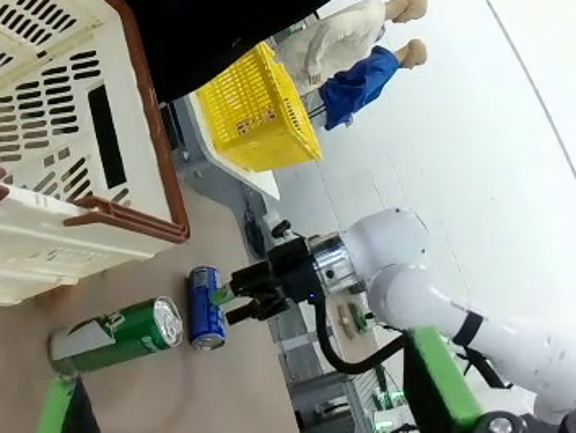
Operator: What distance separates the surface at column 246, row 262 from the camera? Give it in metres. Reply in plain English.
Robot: Its depth is about 1.301 meters.
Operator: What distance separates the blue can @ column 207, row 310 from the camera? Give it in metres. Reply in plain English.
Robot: Its depth is about 0.905 meters.
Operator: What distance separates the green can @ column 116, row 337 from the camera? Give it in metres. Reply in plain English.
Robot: Its depth is about 0.543 meters.
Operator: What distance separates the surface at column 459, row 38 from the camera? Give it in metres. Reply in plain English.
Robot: Its depth is about 4.438 meters.
